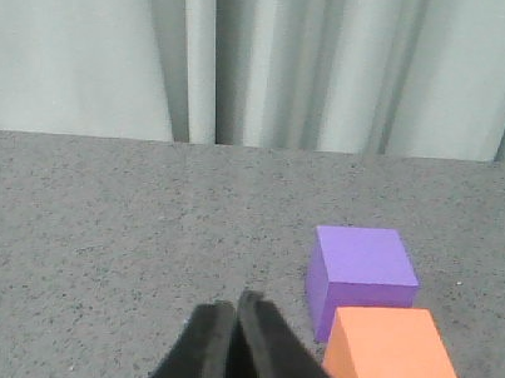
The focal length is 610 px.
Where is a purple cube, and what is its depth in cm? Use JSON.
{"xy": [360, 265], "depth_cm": 42.1}
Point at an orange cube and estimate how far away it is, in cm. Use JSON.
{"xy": [387, 358], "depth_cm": 35.6}
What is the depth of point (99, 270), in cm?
48.2
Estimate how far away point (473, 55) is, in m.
0.607
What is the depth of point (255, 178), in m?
0.605
